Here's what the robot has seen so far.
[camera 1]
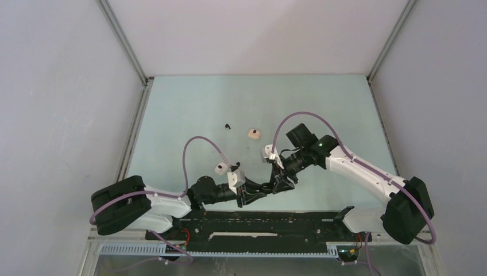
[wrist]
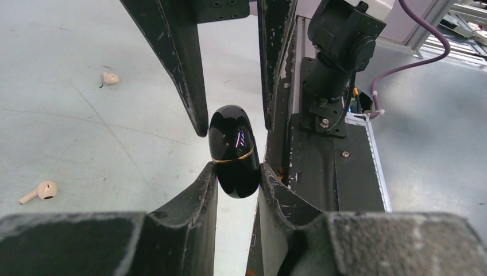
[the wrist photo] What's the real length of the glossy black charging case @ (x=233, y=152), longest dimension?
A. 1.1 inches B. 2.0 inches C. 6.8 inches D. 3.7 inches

B

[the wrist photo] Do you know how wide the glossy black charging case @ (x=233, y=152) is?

0.9 inches

